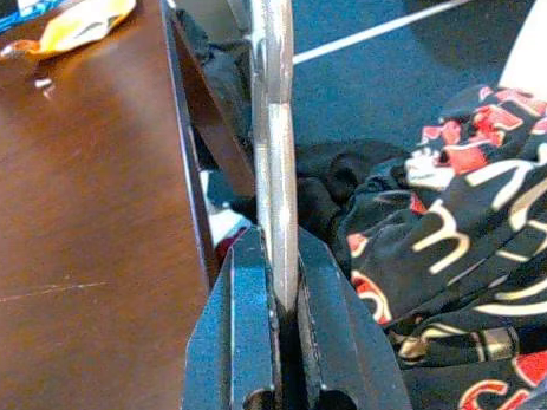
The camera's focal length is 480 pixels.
[request] the depth at the spot at pixel (424, 256)? Tell me briefly.
[reply] 30.7 centimetres or so.
[request] what is distance of the spot at pixel (247, 167) to the camera
Tell me briefly.
[reply] Close to 79.5 centimetres.
[request] If you measured from the camera, how much farther would the spot at pixel (222, 118) be than the spot at pixel (135, 170)? Tell me briefly.
[reply] Close to 45.1 centimetres.
[request] Distance of the spot at pixel (533, 245) from camera < 12 centimetres?
[reply] No.
[request] If I'm looking through this camera, how far away is the spot at pixel (222, 310)? Answer in a sentence.
[reply] I'd say 8.0 centimetres.
[request] Estimate the distance between the camera and the spot at pixel (454, 154). Tell me briefly.
[reply] Close to 32.3 centimetres.
[request] Next, the distance between the spot at pixel (222, 118) and the spot at pixel (424, 256). Tell me briefly.
[reply] Somewhere around 48.7 centimetres.
[request] How far is the spot at pixel (135, 170) to the spot at pixel (247, 167)? Tell me briefly.
[reply] 51.7 centimetres
